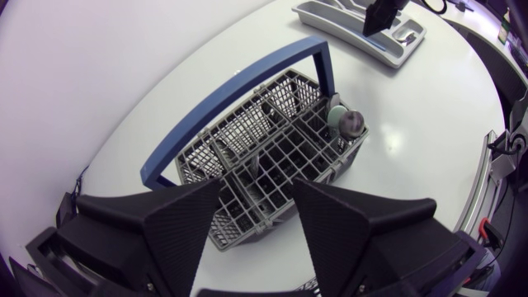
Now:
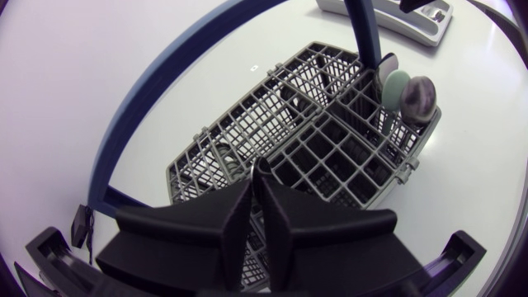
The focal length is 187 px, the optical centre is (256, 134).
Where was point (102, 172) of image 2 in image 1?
[166, 161]
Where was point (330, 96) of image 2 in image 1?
[296, 114]
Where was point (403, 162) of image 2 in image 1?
[337, 159]
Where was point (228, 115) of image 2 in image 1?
[224, 120]
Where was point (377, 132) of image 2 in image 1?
[322, 140]
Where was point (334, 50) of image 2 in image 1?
[303, 78]
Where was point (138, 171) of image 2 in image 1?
[127, 158]
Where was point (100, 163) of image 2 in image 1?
[166, 156]
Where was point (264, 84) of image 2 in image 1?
[251, 99]
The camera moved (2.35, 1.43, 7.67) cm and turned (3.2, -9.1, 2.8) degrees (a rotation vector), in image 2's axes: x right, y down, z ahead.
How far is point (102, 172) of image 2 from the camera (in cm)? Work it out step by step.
Same point in image 1: (166, 161)
Lens distortion: too large to triangulate
Estimated depth: about 6.3 cm
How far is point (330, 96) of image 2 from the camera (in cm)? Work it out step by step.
Same point in image 1: (296, 114)
Lens distortion: too large to triangulate
Estimated depth: about 13.6 cm
